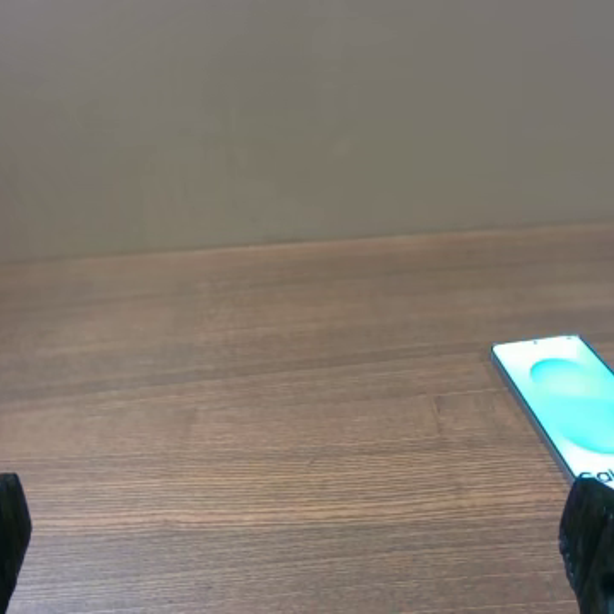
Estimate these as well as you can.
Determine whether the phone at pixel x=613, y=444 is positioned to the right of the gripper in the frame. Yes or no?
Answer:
Yes
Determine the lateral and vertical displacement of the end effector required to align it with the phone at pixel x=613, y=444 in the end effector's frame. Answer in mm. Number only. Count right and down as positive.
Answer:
[179, 138]
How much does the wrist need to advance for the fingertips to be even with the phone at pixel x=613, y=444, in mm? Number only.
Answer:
181
